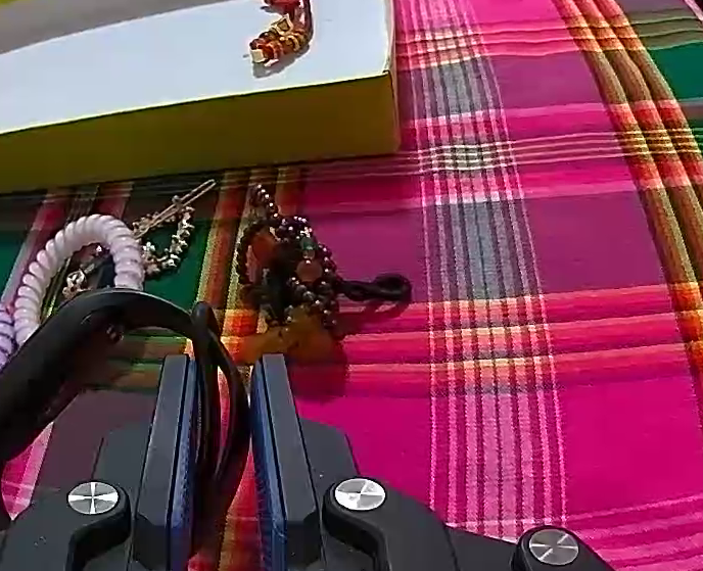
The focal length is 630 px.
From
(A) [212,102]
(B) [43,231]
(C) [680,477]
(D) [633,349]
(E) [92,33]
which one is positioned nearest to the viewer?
(C) [680,477]

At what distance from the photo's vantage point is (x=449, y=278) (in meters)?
0.182

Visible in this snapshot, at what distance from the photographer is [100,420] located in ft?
0.549

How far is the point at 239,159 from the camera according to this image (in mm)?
216

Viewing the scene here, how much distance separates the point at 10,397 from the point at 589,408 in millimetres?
136

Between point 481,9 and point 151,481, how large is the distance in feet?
0.820

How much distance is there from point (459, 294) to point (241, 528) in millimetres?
86

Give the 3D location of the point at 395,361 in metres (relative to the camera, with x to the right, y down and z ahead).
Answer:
(0.012, 0.020, 0.169)

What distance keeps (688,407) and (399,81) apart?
0.160 metres

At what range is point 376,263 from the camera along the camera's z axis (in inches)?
7.44

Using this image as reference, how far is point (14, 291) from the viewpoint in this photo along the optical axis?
0.658ft

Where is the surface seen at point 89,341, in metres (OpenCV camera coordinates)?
(-0.054, 0.013, 0.123)

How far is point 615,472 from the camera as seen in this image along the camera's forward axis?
0.141 metres

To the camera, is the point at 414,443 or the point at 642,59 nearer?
the point at 414,443

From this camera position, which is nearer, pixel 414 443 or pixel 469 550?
pixel 469 550

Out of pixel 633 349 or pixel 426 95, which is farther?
pixel 426 95

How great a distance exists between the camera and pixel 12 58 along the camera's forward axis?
30.4 cm

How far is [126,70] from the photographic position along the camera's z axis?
0.271m

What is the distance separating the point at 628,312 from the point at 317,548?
12.6 cm

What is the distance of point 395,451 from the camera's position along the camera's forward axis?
0.153 metres

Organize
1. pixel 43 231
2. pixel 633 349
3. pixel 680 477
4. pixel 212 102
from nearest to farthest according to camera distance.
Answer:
1. pixel 680 477
2. pixel 633 349
3. pixel 212 102
4. pixel 43 231

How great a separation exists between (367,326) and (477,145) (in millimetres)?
79

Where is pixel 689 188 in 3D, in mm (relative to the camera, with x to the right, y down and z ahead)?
(114, -28, 186)
